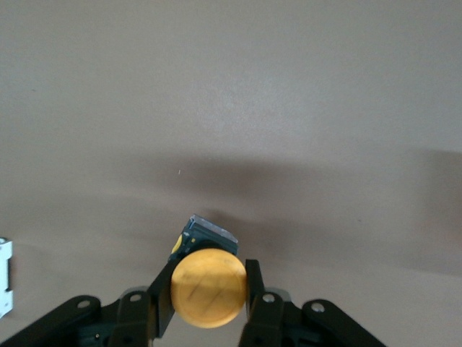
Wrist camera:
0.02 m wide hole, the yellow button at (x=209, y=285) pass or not No.
